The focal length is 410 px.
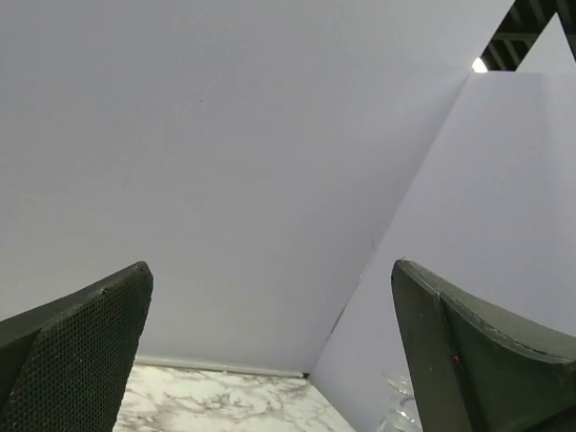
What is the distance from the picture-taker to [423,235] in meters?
1.040

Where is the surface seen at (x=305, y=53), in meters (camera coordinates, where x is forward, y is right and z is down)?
(0.784, 0.033, -0.310)

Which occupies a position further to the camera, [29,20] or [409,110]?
[409,110]

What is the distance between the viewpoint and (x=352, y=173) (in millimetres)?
974

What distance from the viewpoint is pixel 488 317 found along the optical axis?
8.9 centimetres

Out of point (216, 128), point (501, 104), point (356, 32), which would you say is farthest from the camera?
point (501, 104)

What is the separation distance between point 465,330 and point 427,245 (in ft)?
3.229

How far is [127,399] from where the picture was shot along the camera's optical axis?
667 millimetres

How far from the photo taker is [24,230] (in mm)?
625

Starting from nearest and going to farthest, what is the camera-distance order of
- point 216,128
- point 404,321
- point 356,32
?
point 404,321 < point 216,128 < point 356,32

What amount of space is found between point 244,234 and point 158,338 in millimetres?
272

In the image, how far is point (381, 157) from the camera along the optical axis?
1006 mm

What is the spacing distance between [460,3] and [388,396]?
0.951 meters

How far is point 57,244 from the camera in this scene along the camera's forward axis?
2.161 feet

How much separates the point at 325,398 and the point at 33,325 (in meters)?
1.049

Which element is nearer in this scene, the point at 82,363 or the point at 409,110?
the point at 82,363

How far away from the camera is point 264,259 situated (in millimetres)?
914

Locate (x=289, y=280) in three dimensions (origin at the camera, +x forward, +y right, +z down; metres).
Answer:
(0.982, 0.004, 0.153)

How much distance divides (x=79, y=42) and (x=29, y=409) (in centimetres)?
62.4

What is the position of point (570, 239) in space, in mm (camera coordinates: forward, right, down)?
(804, 560, 46)

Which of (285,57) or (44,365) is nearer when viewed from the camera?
(44,365)

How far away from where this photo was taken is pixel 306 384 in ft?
3.484

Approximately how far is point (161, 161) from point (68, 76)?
187 millimetres
